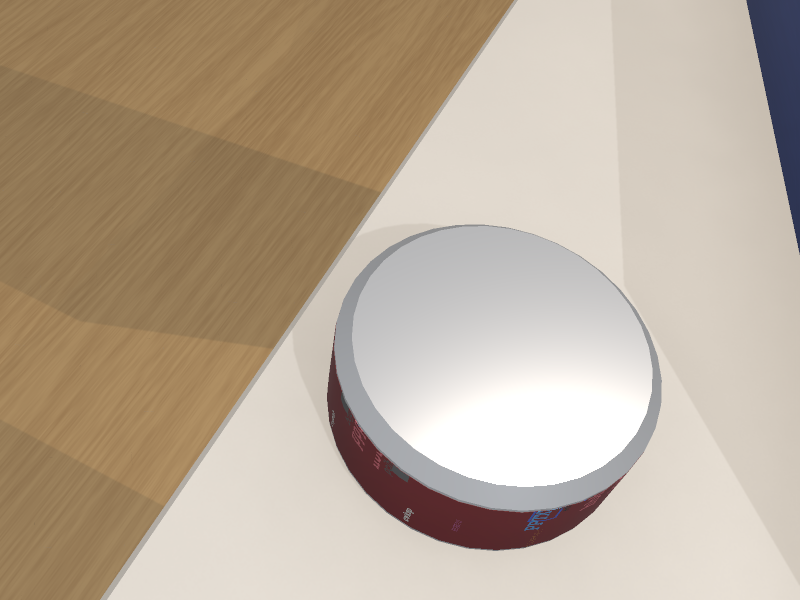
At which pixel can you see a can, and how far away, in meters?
[489,386], 0.203 meters

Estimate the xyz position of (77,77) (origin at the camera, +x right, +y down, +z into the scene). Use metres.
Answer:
(-0.562, -0.388, 1.463)

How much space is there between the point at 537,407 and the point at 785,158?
0.590 feet

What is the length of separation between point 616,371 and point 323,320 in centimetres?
8.7

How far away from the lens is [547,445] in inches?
7.72

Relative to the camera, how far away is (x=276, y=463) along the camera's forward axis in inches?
8.72

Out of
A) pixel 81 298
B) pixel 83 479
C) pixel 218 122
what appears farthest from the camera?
pixel 218 122

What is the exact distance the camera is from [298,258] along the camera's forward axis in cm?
129.9

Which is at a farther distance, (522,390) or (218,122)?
(218,122)

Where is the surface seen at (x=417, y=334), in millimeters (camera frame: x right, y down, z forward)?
(4, 9, 209)

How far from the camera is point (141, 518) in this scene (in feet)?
3.386

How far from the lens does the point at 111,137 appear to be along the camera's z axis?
1.392 m

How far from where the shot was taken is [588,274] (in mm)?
228

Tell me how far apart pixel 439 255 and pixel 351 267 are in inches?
1.81

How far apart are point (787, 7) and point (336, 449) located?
26.1cm

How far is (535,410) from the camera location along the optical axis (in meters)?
0.201

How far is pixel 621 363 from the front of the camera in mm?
213

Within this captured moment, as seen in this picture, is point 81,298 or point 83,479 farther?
point 81,298
